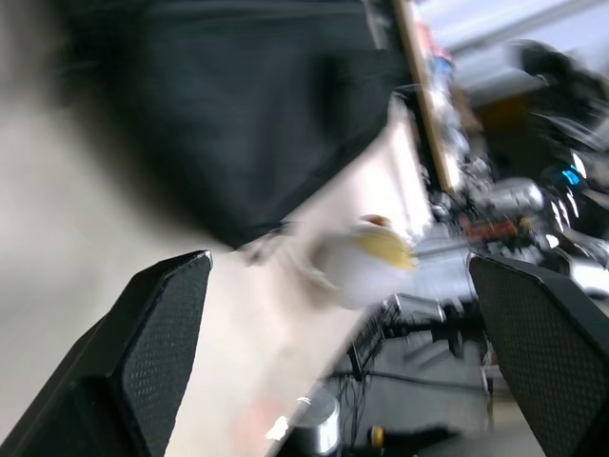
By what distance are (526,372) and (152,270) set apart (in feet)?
0.264

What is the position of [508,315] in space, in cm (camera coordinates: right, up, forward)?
(4.6, -2.0, 8.3)

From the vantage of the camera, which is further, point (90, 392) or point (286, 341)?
point (286, 341)

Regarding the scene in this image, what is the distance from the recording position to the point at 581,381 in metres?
0.061

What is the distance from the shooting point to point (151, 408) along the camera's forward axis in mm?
65

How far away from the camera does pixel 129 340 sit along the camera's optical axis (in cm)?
6.0

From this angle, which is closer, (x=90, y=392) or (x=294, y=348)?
(x=90, y=392)

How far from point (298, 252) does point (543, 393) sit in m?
0.203

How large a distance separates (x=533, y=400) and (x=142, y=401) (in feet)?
0.240

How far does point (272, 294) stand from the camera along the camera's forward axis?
0.230 metres

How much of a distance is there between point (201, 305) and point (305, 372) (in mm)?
167

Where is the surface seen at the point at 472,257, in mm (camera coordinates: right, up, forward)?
(46, -8, 102)

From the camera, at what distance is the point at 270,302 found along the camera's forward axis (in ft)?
0.742

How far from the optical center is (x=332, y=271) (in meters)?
0.281

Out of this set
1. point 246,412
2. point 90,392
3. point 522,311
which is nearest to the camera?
point 90,392

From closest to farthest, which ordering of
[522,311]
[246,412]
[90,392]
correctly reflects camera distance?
[90,392]
[522,311]
[246,412]

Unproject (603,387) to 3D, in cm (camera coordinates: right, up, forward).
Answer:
(4.7, -2.5, 5.7)

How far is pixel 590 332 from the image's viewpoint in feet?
0.200

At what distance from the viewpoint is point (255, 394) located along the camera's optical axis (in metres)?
0.196

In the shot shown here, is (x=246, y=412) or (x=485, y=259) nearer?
(x=485, y=259)

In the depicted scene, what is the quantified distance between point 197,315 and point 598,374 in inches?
3.18

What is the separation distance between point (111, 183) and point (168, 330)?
9.4cm

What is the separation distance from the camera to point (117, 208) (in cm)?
14.4
